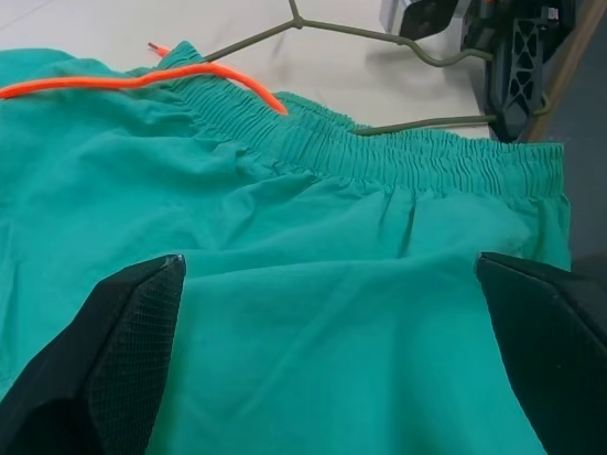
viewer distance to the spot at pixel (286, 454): 0.117 meters
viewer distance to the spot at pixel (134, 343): 0.072 meters
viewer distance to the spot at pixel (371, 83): 0.258 meters
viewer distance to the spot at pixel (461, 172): 0.197 meters
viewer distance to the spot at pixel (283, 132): 0.203 meters
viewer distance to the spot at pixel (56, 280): 0.160 meters
